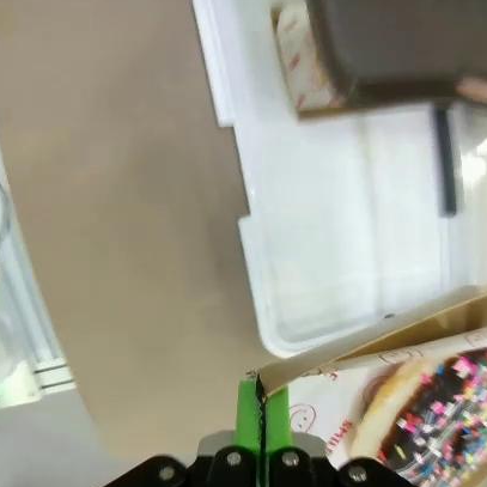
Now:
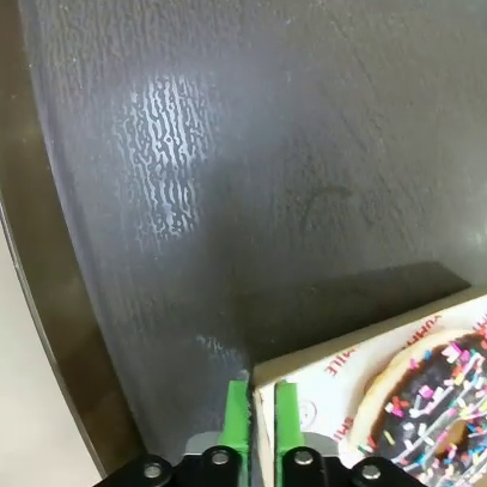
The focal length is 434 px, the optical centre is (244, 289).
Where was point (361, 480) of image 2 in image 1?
on the gripper
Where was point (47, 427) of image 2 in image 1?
[130, 156]
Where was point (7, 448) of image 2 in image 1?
[77, 187]
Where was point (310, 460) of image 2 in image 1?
on the gripper
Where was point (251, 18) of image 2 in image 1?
out of view
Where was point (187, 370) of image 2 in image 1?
out of view
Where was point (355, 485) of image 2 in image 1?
on the gripper
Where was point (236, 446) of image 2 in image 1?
on the gripper
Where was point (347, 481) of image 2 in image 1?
on the gripper
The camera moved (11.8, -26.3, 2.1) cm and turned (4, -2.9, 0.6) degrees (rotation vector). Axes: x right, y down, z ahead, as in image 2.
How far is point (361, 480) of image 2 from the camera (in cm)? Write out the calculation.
In image 1: it moves with the camera, so can't triangulate
Depth by eye ≈ 9.1 cm
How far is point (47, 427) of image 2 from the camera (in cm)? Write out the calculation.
In image 1: (130, 156)
Lens distortion: too large to triangulate
Depth by eye ≈ 43.1 cm
